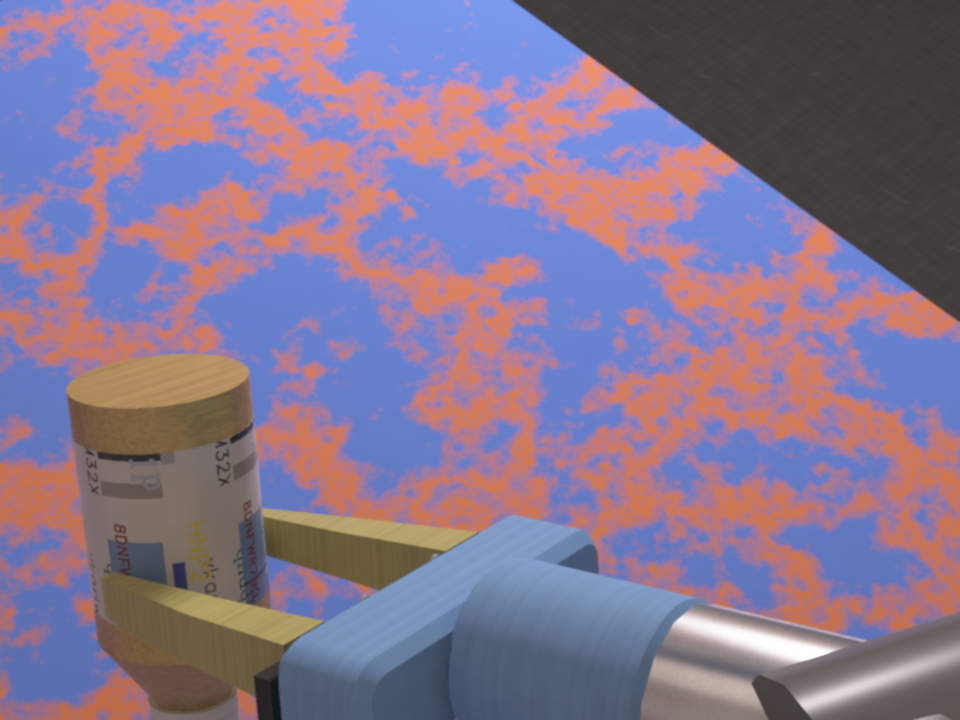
**Based on this photo, what's the distance between point (97, 594) and the bottle located at (170, 504) (centimetres)? Reply in plain English.**
It's about 4.7 cm.

**Estimate, in the real 3D scene, the distance from point (171, 706) to point (550, 93). Answer in centimetres. Reply in plain English.**
approx 50.1 cm

**So how far is point (621, 189) from point (318, 490) (centimetres)? Reply in plain English.**
~25.0 cm

**distance from point (716, 65) to point (98, 633) (centimetres)? Reply in plain English.**
Around 158.9 cm, point to point.

**I want to know how far point (97, 594) is from the camera. Answer in centimetres. Reply in plain English.**
The camera is 55.7 cm from point (97, 594).

**Looking at this photo, is point (98, 633) farther from the camera than point (318, 490)?**
nope

**In this image, is the bottle located at (170, 504) over 80 cm away from the camera?**
nope

**From the camera's point of view, which is nearer: point (171, 706) or point (621, 189)? Reply in plain English.**
Point (171, 706) is nearer.

